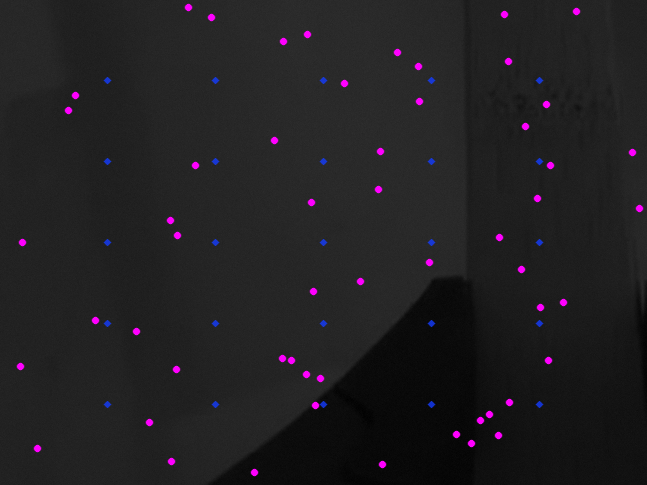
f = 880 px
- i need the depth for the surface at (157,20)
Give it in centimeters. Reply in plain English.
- In camera coordinates, the surface at (157,20) has a depth of 20.5 cm.
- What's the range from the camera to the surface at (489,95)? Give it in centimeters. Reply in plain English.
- Seen from the camera, the surface at (489,95) lies at a depth of 10.3 cm.
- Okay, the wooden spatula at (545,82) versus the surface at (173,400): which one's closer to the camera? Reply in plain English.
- Between the wooden spatula at (545,82) and the surface at (173,400), the one more in the foreground is the wooden spatula at (545,82).
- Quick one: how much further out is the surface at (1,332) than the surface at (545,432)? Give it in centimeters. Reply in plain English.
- From the viewpoint, the surface at (1,332) is farther than the surface at (545,432) by approximately 10.0 cm.
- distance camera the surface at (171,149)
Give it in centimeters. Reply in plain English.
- From the lens, the surface at (171,149) is about 19.8 cm away.
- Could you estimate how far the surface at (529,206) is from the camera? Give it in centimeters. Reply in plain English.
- Relative to the camera, the surface at (529,206) sits at a depth of 9.9 cm.
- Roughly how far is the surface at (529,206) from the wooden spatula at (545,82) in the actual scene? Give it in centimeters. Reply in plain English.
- In the real scene, the surface at (529,206) and the wooden spatula at (545,82) are separated by 1.6 cm, point to point.
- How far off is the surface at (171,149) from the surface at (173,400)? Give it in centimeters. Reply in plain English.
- The distance from the surface at (173,400) to the surface at (171,149) is 5.3 cm.
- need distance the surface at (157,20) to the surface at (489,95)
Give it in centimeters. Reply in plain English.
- The distance of the surface at (157,20) from the surface at (489,95) is about 12.1 cm.
